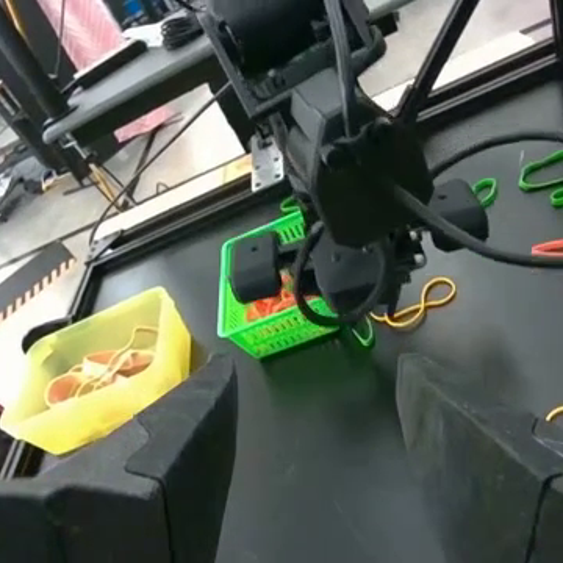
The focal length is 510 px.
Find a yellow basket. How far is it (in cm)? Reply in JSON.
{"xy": [58, 427], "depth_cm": 49.6}
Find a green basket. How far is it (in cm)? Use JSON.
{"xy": [280, 330], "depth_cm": 46.8}
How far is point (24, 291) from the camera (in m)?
3.07
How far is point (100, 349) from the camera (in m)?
0.58
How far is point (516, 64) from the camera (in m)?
0.66
